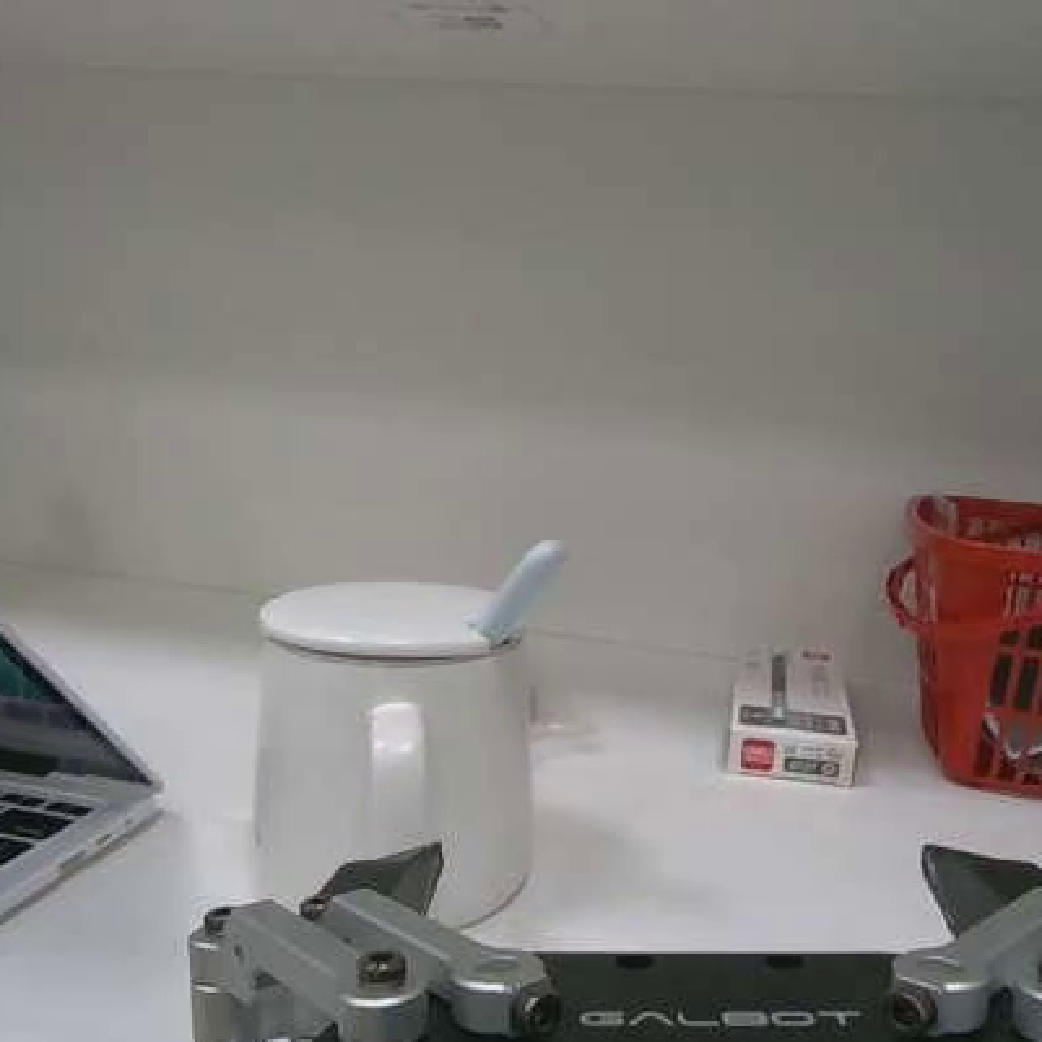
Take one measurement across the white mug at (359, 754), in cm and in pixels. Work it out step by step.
True size ≈ 8.4 cm
Edge pixels: (258, 754), (528, 754)
Size in the image = 528 - 258 = 270 px
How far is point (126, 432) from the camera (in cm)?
69.3
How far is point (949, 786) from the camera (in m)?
0.471
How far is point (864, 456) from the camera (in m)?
0.600
